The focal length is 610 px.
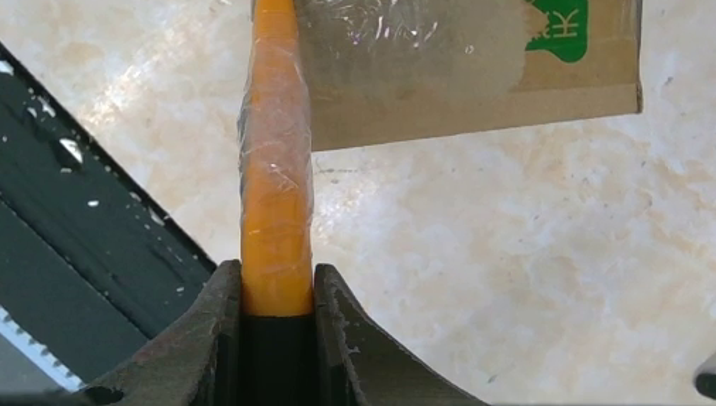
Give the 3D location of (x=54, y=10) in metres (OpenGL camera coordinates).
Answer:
(-0.177, 0.112, -0.337)

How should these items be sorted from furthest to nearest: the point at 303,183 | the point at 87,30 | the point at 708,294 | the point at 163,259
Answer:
the point at 708,294
the point at 163,259
the point at 87,30
the point at 303,183

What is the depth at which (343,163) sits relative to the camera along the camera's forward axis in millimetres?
393

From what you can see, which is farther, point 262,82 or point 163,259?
point 163,259

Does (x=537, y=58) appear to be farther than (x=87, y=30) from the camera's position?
No

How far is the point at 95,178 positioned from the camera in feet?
1.199

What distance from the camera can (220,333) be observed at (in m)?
0.095

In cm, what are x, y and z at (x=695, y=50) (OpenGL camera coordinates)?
(22.0, 10.0, -41.9)

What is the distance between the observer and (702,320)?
1.560ft

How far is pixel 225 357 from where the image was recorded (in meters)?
0.089

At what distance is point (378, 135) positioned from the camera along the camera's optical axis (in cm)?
20.3

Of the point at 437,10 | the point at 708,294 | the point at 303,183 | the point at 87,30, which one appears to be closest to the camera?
the point at 303,183

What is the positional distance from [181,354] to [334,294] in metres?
0.038

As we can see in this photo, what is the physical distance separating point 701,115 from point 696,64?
1.37 inches

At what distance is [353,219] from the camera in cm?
40.5

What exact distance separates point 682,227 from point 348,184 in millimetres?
242

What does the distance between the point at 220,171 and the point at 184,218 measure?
0.038 meters

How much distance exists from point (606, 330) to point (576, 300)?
0.036m

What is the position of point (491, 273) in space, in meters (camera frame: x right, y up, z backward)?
(0.091, -0.049, -0.433)

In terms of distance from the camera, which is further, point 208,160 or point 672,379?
point 672,379

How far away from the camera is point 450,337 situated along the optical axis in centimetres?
44.1

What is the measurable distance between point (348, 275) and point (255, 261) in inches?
11.54

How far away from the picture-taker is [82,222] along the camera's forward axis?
369 millimetres
